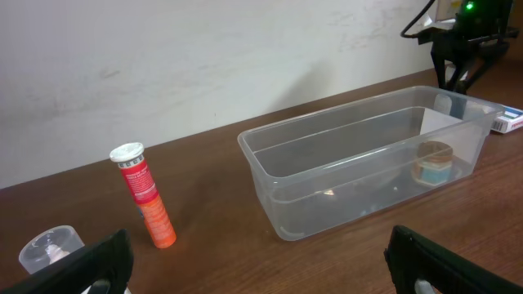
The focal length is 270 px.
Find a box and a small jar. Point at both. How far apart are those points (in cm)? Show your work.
Box: pixel (341, 162), depth ≈ 27.5 cm
Small jar: pixel (433, 163), depth ≈ 33.3 cm
Gap across the image ≈ 13.4 cm
Depth gap = 33.3 - 27.5 = 5.8 cm
Straight-line distance = √(gap across the image² + depth gap²) = √(13.4² + 5.8²) = 14.6 cm
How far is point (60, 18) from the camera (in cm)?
47.1
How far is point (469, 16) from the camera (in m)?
0.39
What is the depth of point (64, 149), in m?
0.56
